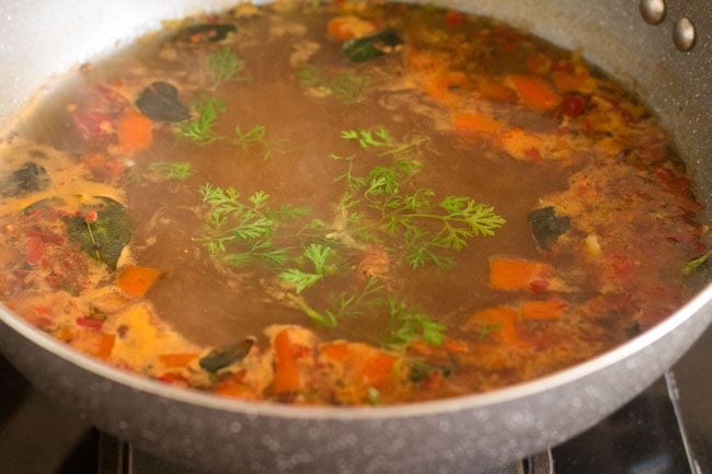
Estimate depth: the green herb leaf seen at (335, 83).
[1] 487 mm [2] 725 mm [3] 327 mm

[1] 487 mm

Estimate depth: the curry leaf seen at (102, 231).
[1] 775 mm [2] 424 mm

[2] 424 mm

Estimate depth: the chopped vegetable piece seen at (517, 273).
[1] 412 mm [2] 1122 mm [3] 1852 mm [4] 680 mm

[1] 412 mm

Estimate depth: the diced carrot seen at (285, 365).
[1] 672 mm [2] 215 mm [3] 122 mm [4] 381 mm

[4] 381 mm

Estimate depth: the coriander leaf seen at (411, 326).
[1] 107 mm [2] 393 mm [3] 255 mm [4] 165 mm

[2] 393 mm

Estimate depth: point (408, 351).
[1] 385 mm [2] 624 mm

[1] 385 mm

